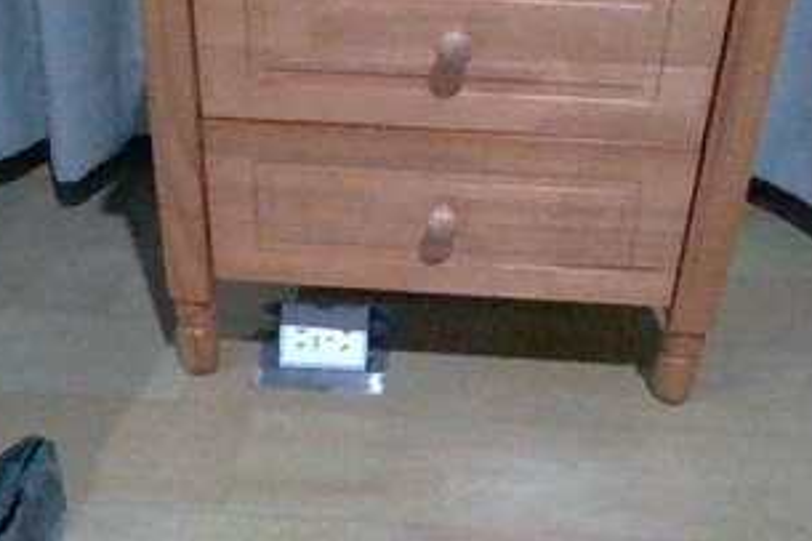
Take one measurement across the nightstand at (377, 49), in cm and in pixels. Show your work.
True size ~ 42.9 cm
Endpoints: (145, 35), (770, 73)
Size in the image = sqrt((770 - 145)**2 + (73 - 35)**2) = 626 px
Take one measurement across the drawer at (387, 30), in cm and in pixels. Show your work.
True size ~ 35.9 cm
Endpoints: (196, 22), (720, 46)
Size in the image = sqrt((720 - 196)**2 + (46 - 22)**2) = 525 px
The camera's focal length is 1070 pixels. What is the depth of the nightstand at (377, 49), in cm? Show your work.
Distance = focal length * true size / size in the image = 1070 * 42.9 / 626 = 73.3 cm
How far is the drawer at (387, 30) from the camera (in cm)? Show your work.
Distance = focal length * true size / size in the image = 1070 * 35.9 / 525 = 73.2 cm
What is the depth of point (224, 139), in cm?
78.0
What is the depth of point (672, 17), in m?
0.714
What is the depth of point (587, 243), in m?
0.808
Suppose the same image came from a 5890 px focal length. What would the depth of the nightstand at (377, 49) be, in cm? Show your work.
Distance = focal length * true size / size in the image = 5890 * 42.9 / 626 = 403.6 cm
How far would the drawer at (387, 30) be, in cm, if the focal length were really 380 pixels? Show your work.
Distance = focal length * true size / size in the image = 380 * 35.9 / 525 = 26.0 cm
